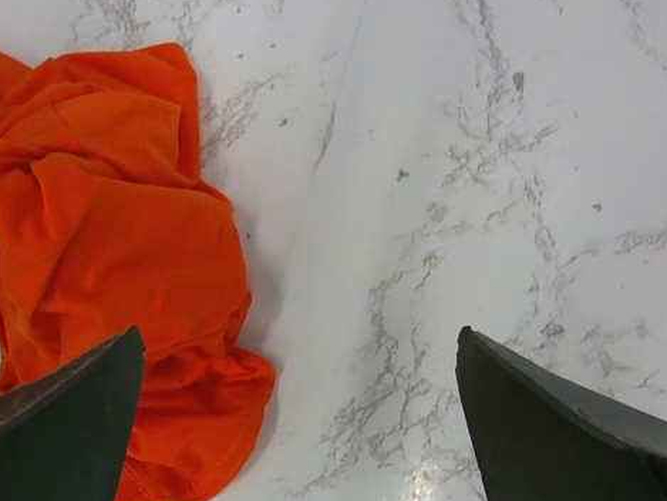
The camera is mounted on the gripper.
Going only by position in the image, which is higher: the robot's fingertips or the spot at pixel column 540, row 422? the robot's fingertips
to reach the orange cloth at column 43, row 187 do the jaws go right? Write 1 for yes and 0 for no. 0
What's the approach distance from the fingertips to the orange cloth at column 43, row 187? 89 mm
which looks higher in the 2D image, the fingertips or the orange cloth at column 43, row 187 the orange cloth at column 43, row 187
